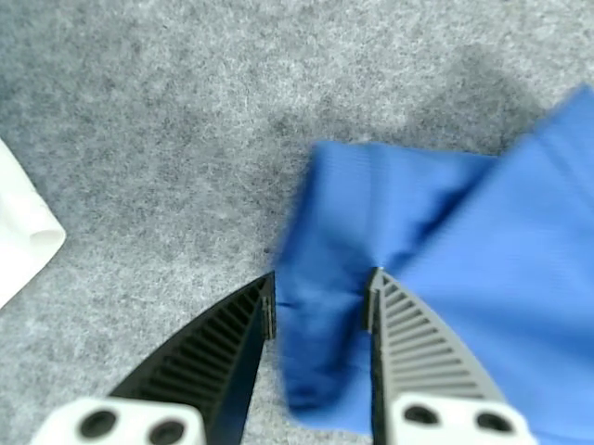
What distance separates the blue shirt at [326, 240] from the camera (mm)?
It's roughly 129 mm from the lens.
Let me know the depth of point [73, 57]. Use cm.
That's 12.9 cm.
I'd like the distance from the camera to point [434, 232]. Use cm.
It's about 12.8 cm away.
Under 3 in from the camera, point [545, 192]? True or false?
False
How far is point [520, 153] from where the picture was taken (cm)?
Its depth is about 12.4 cm.
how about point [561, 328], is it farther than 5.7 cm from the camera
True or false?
True
